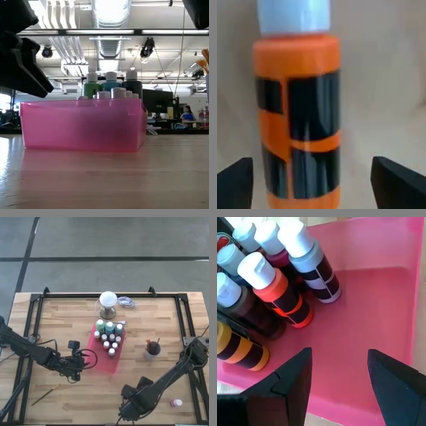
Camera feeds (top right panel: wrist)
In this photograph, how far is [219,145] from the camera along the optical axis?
5.28 inches

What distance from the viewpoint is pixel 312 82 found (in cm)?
8.8

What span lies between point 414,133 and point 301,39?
9.0 centimetres

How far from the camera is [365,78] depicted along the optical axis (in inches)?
5.45

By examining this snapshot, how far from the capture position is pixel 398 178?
0.282 feet

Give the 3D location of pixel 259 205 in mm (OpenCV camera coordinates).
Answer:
(-34, 55, 148)

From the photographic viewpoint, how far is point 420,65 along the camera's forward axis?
14.2 centimetres

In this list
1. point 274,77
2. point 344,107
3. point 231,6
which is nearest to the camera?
point 274,77

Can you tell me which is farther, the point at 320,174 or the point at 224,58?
the point at 224,58

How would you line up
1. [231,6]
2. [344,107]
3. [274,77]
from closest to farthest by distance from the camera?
1. [274,77]
2. [231,6]
3. [344,107]

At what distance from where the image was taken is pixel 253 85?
0.129m

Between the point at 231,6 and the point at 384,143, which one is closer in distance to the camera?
the point at 231,6

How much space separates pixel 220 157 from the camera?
0.447 feet

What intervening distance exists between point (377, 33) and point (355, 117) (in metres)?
0.040

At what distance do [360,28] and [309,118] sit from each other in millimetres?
60

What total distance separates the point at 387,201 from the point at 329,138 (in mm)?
28

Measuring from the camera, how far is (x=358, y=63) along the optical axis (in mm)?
136

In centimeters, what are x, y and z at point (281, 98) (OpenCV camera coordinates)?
(-1.3, -0.2, 8.9)

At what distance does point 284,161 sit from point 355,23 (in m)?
0.072

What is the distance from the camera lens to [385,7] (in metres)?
0.131

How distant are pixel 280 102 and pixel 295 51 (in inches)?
0.64

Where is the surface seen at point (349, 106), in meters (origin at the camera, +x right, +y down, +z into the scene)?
(0.013, 0.001, 0.141)
